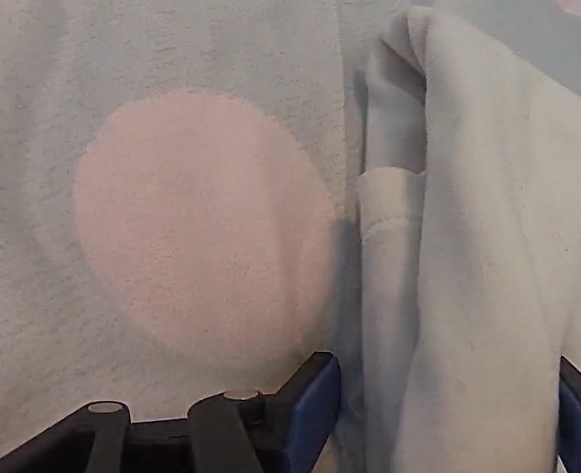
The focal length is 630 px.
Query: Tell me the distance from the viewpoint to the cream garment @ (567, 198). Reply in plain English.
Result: Seen from the camera, the cream garment @ (567, 198) lies at a depth of 0.167 meters.
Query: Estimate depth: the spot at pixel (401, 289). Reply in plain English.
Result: From the lens, the spot at pixel (401, 289) is about 0.141 meters away.
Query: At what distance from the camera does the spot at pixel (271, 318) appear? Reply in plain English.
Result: The z-distance from the camera to the spot at pixel (271, 318) is 0.147 meters.
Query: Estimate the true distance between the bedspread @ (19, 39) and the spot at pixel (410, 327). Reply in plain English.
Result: Between the bedspread @ (19, 39) and the spot at pixel (410, 327), the distance is 0.120 meters.
